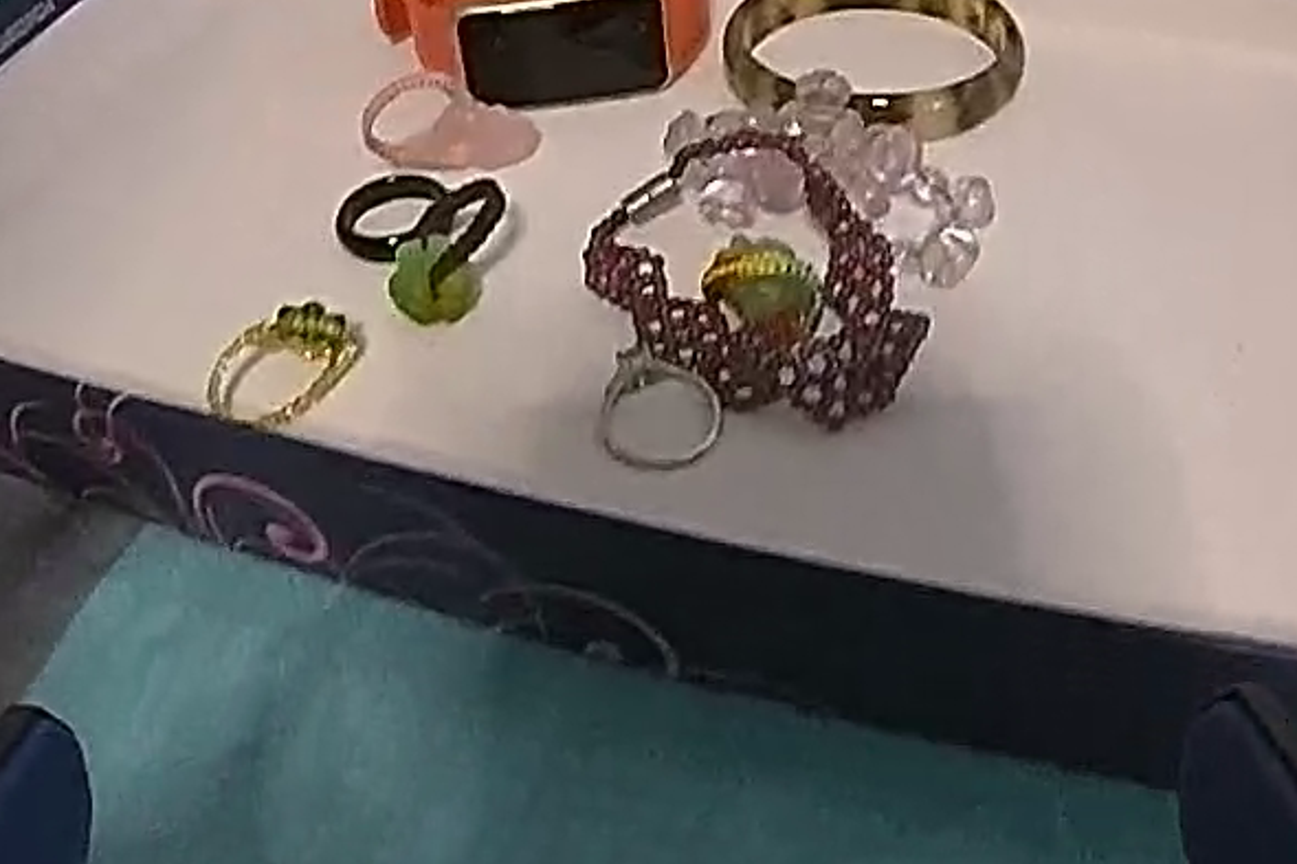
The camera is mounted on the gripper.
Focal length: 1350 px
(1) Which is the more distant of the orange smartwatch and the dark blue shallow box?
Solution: The orange smartwatch
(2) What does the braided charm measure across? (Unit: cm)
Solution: Around 3.9 centimeters
